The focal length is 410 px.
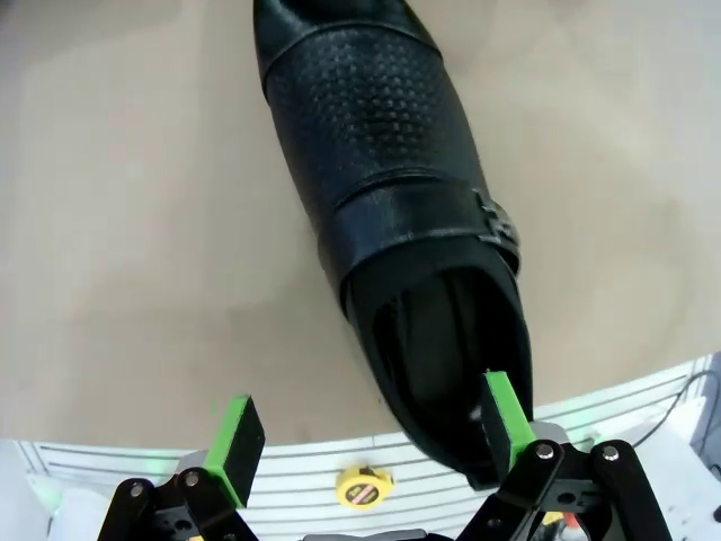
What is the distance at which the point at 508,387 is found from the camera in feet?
0.406

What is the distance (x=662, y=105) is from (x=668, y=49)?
0.047 meters

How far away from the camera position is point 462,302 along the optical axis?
15.1 centimetres

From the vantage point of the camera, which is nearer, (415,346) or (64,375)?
(415,346)

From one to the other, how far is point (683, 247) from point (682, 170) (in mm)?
60

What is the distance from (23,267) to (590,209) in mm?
374

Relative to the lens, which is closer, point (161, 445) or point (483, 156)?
point (483, 156)

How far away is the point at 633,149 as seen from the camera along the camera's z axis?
0.221 metres

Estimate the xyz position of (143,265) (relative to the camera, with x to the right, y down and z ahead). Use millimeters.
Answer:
(-128, -6, 214)

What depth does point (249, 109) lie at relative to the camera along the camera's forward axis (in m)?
0.196

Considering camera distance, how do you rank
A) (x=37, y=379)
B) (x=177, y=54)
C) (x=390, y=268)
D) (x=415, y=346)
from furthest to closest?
(x=37, y=379), (x=177, y=54), (x=415, y=346), (x=390, y=268)

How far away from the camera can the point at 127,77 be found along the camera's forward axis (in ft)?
0.596

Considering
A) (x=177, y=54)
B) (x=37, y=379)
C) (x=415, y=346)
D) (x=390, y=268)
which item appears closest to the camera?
(x=390, y=268)

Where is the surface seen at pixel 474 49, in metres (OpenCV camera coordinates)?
(0.062, -0.126, 0.197)

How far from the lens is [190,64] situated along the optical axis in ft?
0.606

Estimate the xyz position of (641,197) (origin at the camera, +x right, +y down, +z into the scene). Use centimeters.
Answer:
(19.0, -5.4, 23.1)

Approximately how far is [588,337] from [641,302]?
0.053 metres

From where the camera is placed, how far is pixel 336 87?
0.150m

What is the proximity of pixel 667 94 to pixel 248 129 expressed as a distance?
280mm

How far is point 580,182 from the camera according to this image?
8.82 inches

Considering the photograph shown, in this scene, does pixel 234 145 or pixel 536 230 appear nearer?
pixel 234 145

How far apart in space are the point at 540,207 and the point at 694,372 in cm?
50.0

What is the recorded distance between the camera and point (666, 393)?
46.6 centimetres
